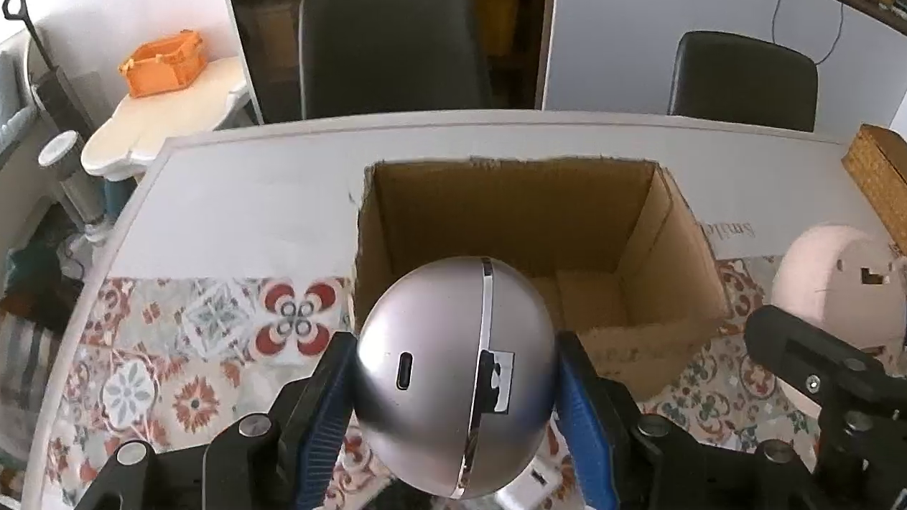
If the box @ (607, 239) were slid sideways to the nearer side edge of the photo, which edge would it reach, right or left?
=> Right
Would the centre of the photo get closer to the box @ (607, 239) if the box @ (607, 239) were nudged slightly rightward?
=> No
